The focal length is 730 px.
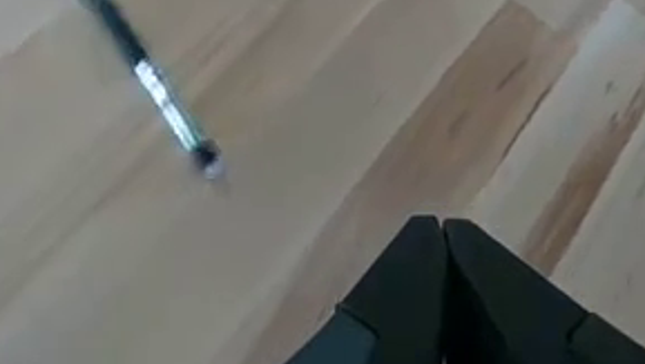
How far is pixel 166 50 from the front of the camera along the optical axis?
29.6 centimetres

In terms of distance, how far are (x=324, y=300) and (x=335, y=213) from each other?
0.04 meters

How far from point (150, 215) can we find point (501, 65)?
0.560 ft

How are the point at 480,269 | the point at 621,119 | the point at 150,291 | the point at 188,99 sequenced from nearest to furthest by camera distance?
the point at 480,269
the point at 150,291
the point at 188,99
the point at 621,119

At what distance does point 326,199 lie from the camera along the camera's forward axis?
0.947 feet

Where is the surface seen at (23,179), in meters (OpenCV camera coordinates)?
(-0.105, -0.001, 0.266)

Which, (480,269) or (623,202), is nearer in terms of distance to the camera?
(480,269)

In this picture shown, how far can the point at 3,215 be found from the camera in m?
0.26

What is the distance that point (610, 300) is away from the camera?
300mm

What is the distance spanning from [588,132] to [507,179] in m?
0.05

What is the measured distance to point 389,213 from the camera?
0.29m

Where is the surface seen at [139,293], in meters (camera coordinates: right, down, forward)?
(-0.063, 0.038, 0.261)

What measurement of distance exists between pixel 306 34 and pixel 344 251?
0.318ft

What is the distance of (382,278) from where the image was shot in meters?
0.08

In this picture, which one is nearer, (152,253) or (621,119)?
(152,253)

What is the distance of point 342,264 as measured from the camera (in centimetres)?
28.1

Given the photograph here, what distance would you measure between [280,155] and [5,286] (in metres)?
0.11

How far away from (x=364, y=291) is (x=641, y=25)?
33.8 cm

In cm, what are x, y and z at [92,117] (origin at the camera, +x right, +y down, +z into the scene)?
(-8.6, -2.5, 27.9)

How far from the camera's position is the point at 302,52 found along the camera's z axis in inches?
12.20

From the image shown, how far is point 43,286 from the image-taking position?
0.26 meters

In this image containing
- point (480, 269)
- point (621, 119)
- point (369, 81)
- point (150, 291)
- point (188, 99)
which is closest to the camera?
point (480, 269)

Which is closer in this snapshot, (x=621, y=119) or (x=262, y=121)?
(x=262, y=121)
